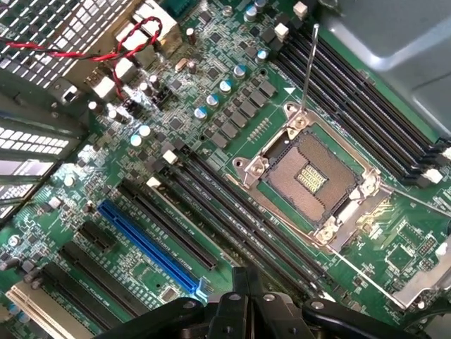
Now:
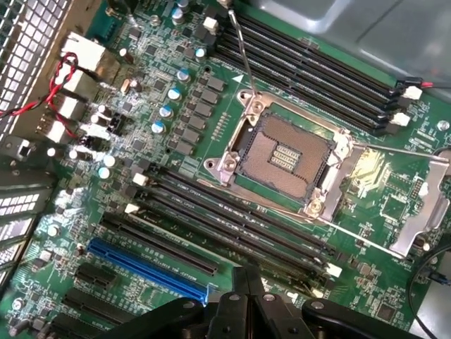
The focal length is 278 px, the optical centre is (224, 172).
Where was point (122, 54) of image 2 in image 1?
[188, 33]
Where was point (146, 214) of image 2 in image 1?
[166, 192]
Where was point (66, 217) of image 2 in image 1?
[85, 172]
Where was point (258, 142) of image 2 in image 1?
[291, 156]
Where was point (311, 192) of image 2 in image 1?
[326, 219]
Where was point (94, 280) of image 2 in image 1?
[95, 240]
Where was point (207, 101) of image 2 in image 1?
[254, 102]
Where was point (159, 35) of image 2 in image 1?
[227, 26]
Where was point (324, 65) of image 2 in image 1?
[374, 102]
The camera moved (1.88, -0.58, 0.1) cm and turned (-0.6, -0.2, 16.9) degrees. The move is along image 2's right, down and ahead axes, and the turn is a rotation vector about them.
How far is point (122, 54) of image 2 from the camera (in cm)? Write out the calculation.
Same point in image 1: (188, 33)
Lens distortion: small
Without the rotation = (188, 33) rotated by (0.6, 0.2, -16.9) degrees = (149, 46)
Parallax in x = 149 - 122 = 27 px
Pixels from centre = 149 - 224 = -75 px
Depth = (focal length * move right - pixels from centre * move ahead) / parallax = (278 * 1.88 - (-75) * 0.1) / 27 = (522.64 - (-7.5)) / 27 = 530.14 / 27 = 19.6 cm
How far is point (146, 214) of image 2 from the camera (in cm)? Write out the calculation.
Same point in image 1: (166, 192)
Lens distortion: small
Without the rotation = (166, 192) rotated by (0.6, 0.2, -16.9) degrees = (175, 205)
Parallax in x = 175 - 146 = 29 px
Pixels from centre = 175 - 224 = -49 px
Depth = (focal length * move right - pixels from centre * move ahead) / parallax = (278 * 1.88 - (-49) * 0.1) / 29 = (522.64 - (-4.9)) / 29 = 527.54 / 29 = 18.2 cm
